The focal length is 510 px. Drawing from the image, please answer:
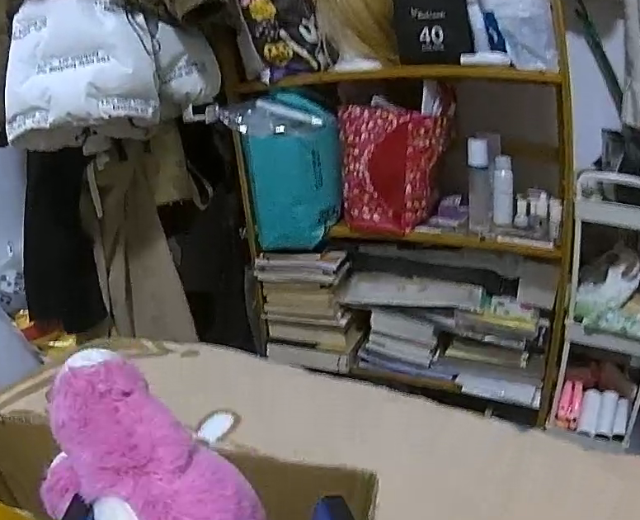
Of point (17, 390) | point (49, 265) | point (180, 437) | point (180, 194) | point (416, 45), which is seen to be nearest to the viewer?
point (180, 437)

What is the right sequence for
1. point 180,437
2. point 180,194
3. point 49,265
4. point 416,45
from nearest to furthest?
point 180,437
point 416,45
point 49,265
point 180,194

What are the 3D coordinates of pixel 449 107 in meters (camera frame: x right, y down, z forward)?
(0.270, -0.313, 0.983)

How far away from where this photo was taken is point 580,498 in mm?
323

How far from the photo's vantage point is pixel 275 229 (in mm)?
1091

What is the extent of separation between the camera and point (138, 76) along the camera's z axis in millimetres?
830

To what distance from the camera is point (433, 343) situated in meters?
1.084

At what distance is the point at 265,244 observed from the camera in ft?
3.667

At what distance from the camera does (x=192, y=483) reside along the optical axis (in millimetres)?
97

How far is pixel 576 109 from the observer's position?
40.95 inches

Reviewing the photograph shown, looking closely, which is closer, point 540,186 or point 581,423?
point 581,423

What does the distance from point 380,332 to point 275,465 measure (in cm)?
92.6

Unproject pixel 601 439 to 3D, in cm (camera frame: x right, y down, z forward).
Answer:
(61.2, 32.5, 90.8)

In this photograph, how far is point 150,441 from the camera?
10.3cm

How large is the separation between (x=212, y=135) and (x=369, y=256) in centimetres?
49.4

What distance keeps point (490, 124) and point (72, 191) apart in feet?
3.072

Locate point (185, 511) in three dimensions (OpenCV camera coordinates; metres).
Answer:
(-0.026, 0.050, 0.090)

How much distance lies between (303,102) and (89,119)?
0.427 metres

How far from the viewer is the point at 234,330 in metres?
1.268

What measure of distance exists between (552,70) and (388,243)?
1.687 ft

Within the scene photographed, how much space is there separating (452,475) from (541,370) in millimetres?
756

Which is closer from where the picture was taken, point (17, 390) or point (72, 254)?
point (17, 390)

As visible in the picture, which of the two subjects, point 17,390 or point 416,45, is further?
point 416,45
